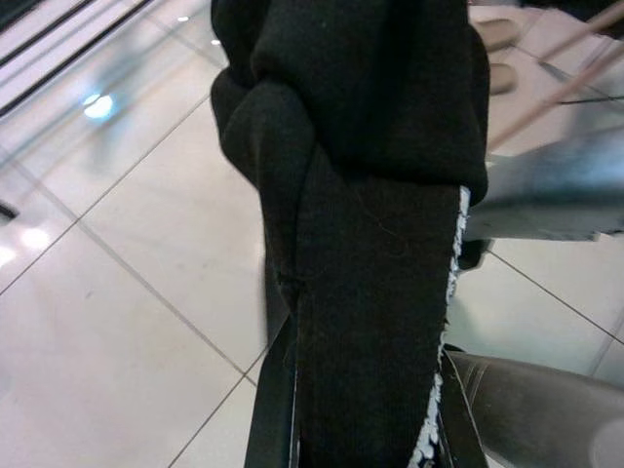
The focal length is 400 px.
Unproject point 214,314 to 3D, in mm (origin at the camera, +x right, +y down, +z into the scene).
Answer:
(-189, 182, 822)

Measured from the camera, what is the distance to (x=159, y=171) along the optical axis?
3.021ft

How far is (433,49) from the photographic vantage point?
9.6cm

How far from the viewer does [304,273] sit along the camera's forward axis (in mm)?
71

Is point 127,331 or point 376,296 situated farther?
point 127,331

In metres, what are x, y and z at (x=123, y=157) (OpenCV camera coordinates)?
(-0.427, -0.167, 0.930)

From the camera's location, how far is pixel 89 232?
88.1cm

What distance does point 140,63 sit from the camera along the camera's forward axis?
3.319ft

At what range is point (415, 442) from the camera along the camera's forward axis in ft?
0.208

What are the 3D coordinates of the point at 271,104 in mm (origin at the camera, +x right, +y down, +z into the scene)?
(-6, -25, 78)

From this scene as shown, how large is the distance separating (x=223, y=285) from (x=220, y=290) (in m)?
0.012

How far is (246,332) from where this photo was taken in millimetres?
810

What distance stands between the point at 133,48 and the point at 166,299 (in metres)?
0.671

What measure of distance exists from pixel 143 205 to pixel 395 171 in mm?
904

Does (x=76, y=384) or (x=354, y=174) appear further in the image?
(x=76, y=384)

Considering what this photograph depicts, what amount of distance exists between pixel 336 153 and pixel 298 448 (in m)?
0.055

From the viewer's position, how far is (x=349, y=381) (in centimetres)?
6.5

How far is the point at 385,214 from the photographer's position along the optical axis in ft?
0.258

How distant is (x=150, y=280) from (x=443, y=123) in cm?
85.4

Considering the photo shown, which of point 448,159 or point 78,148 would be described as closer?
point 448,159
